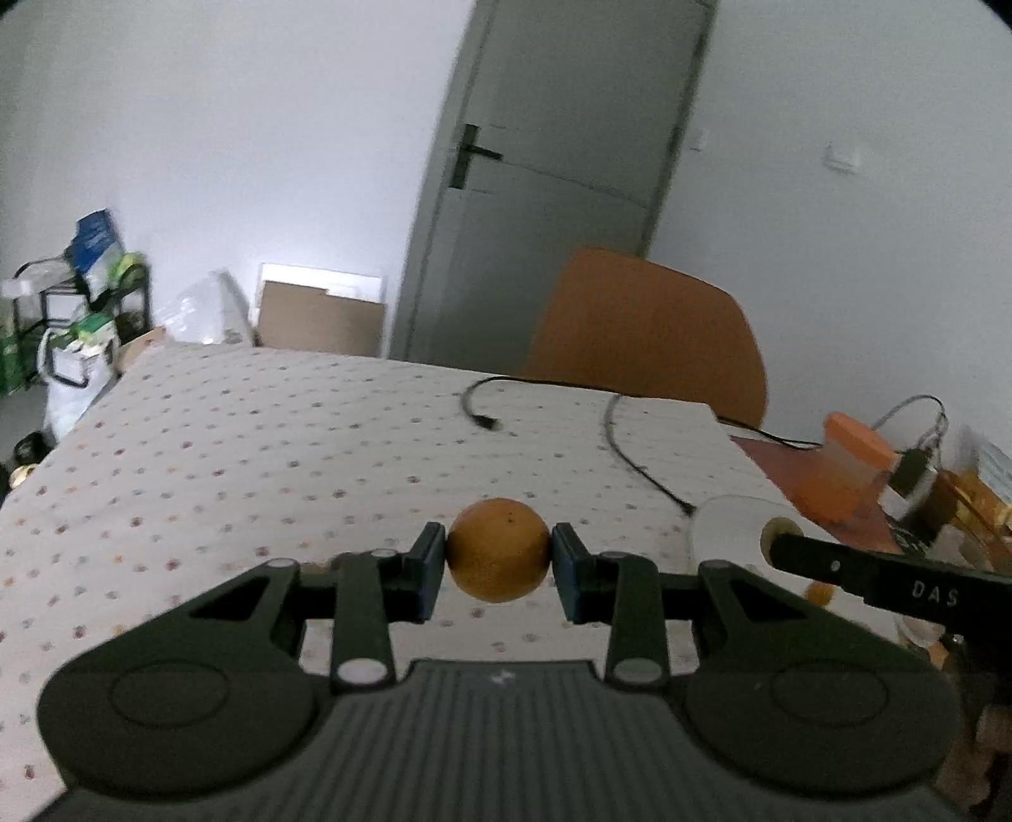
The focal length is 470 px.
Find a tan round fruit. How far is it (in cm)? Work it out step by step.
Location: (497, 546)
Endpoints: (498, 498), (498, 602)
Apparent size = 602 - 498 = 104 px
Physical size ≈ 3.4 cm
Distance = focal length * physical size / apparent size = 470 * 3.4 / 104 = 15.4 cm
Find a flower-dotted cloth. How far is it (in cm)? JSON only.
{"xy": [219, 460], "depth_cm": 29.2}
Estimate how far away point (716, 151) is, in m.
1.290
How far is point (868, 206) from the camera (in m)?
0.753
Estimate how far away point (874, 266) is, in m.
0.763
